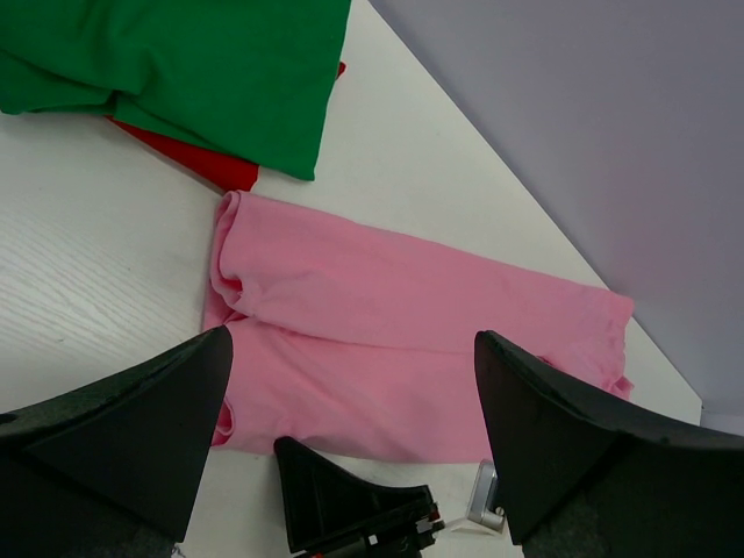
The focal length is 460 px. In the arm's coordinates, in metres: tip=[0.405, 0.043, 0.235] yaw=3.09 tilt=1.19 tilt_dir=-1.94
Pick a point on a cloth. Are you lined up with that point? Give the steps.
Cloth: pixel (352, 319)
Spot straight below the gripper: (177, 353)
Error right in the image ≈ 0.148 m
Error up in the image ≈ 0.037 m
Image right, in the arm's axes = (cos(yaw), sin(yaw)) = (cos(3.09), sin(3.09)) = (-0.999, 0.052)
Image up, in the arm's axes = (-sin(yaw), cos(yaw)) = (-0.052, -0.999)
Move = error right × image right + error up × image up = 0.148 × (-0.999, 0.052) + 0.037 × (-0.052, -0.999) = (-0.150, -0.029) m
Target = tip + move = (0.405, 0.043) + (-0.150, -0.029) = (0.255, 0.014) m
Length of the move = √((-0.150)² + (-0.029)²) = 0.153 m
Lined up (within 0.02 m)? 0.153 ≥ 0.02, so no
